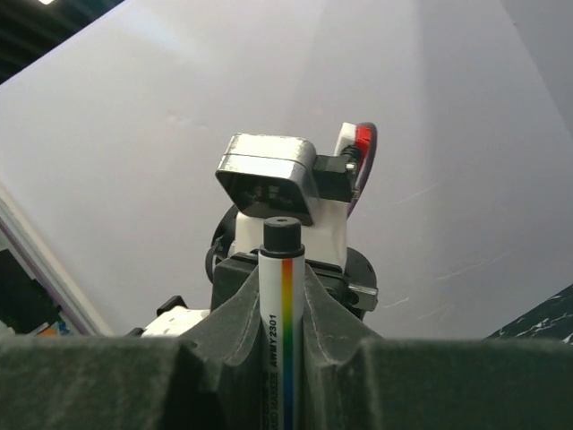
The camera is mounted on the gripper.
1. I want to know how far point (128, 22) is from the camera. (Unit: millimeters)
Measured from the camera, point (128, 22) is 741mm away.
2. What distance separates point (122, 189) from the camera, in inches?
Relative to the camera, point (122, 189) sits at a depth of 31.0in.
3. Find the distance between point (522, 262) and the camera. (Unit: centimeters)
Point (522, 262) sits 81.1cm from the camera.
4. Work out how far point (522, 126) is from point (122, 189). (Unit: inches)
The vector from point (522, 126) to point (122, 189) has a length of 32.1in.
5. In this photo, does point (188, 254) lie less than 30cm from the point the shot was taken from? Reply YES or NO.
NO.
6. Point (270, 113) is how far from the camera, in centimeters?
The camera sees point (270, 113) at a depth of 76.6cm.
